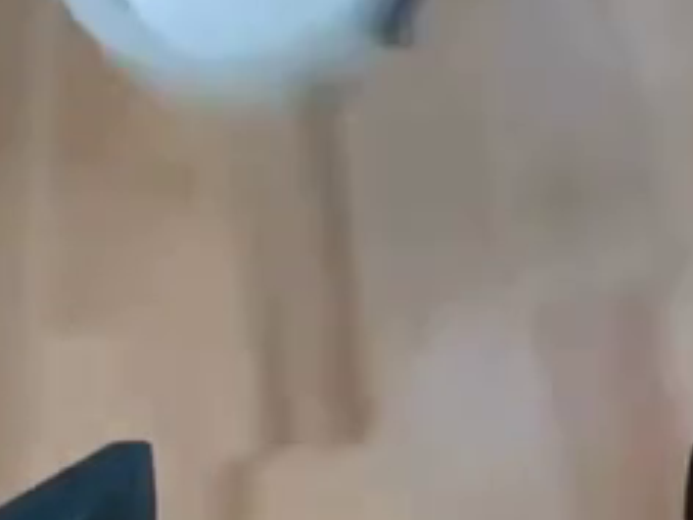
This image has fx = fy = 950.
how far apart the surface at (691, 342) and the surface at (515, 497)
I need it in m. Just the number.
0.060
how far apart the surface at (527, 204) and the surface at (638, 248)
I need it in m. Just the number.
0.032
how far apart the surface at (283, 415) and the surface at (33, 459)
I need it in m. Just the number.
0.067
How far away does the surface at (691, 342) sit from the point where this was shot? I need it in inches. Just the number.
9.4
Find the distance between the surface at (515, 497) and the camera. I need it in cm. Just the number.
22.8
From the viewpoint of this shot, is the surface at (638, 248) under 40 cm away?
yes
